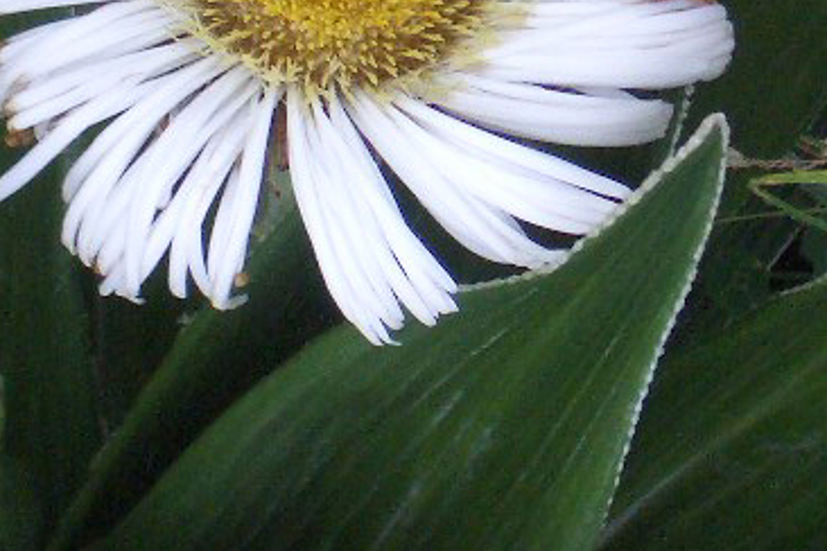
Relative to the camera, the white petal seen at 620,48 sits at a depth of 7 inches.
